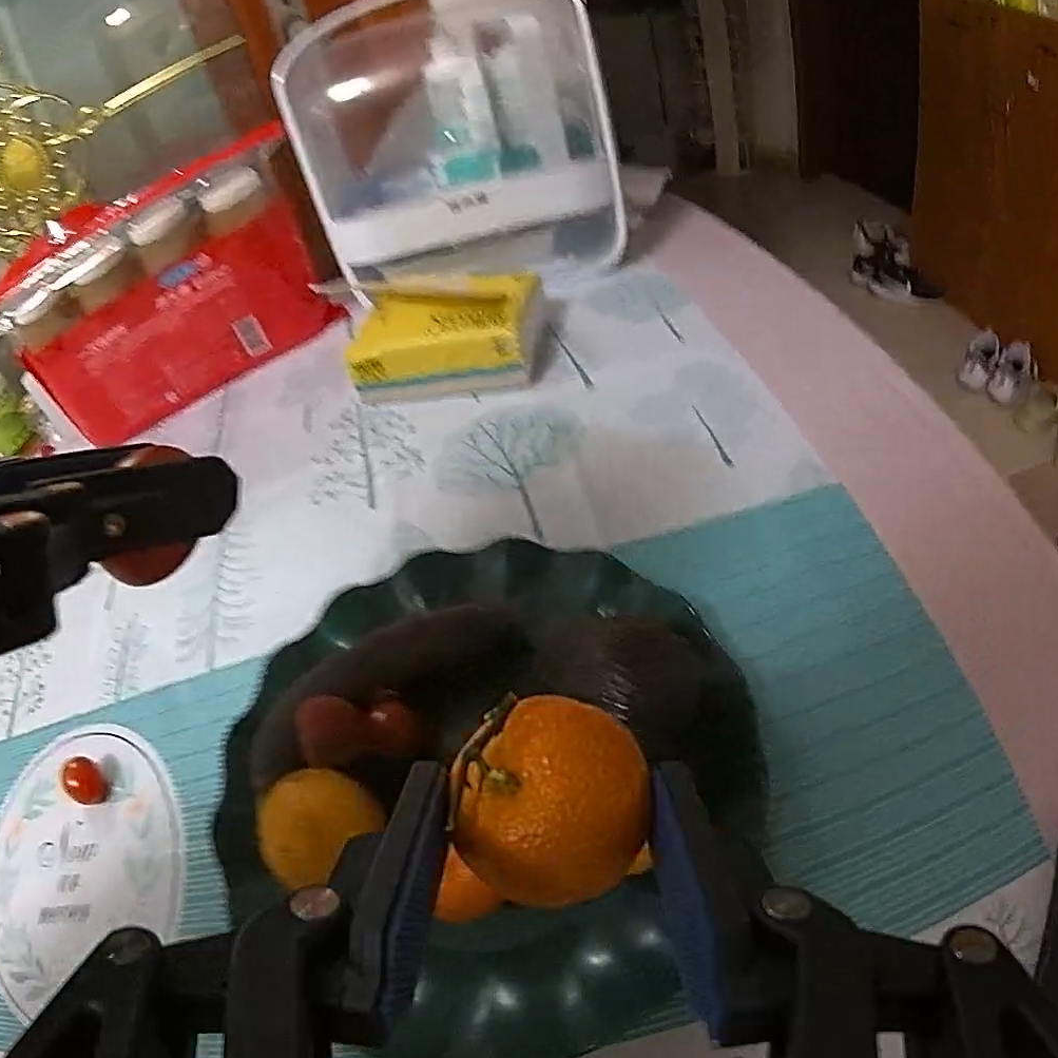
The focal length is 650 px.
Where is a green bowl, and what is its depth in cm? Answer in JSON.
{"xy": [513, 987], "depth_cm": 20.9}
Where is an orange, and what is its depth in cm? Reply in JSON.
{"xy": [554, 807], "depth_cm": 10.5}
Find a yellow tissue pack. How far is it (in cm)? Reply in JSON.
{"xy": [454, 335], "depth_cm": 40.2}
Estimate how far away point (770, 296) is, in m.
0.456
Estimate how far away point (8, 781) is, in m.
0.321
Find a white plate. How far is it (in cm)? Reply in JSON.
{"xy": [73, 873], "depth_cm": 27.5}
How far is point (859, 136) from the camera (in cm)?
206.1
